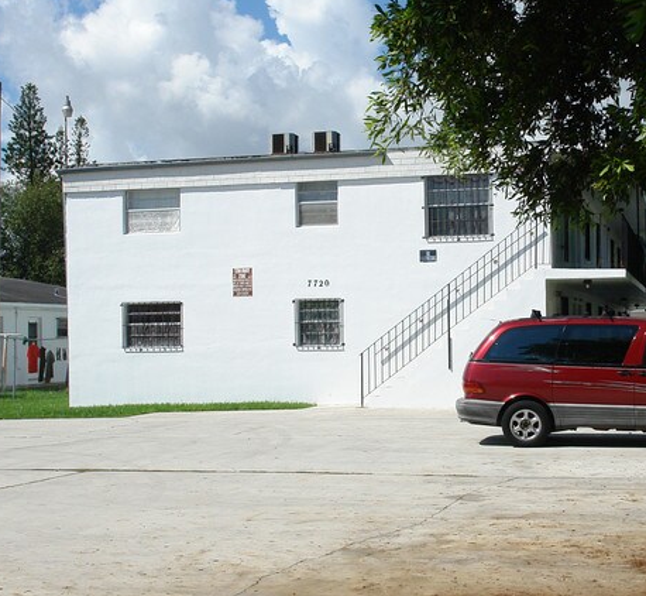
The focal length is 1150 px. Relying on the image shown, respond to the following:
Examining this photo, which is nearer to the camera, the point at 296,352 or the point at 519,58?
the point at 519,58

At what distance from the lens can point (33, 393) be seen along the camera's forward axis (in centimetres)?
3758

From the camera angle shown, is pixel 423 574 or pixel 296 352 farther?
pixel 296 352

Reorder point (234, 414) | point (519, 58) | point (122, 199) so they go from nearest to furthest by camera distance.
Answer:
point (519, 58)
point (234, 414)
point (122, 199)

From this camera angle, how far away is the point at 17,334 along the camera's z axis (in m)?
44.8

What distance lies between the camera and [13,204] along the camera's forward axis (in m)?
72.8

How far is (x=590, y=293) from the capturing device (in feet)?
109

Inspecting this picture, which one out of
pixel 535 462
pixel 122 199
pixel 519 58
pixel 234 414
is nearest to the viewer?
pixel 519 58

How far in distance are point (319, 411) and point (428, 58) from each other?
17.3m

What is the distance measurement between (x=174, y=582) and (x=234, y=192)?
2124cm

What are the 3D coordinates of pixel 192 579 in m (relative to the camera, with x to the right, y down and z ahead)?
(-0.91, 1.96, 8.17)

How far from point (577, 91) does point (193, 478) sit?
7.64 meters

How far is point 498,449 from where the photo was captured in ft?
55.5

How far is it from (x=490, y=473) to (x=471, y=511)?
310cm

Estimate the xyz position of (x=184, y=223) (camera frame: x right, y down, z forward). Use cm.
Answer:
(-349, -187, 2927)

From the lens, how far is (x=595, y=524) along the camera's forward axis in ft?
33.1

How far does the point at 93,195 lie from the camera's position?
98.9ft

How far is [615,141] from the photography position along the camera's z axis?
8328mm

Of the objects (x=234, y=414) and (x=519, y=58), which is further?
(x=234, y=414)

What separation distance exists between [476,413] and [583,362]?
1.81 metres

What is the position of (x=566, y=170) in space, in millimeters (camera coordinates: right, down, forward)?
(1875, -983, 8757)

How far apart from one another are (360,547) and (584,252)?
2445 centimetres

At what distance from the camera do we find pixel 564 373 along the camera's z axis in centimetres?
1729
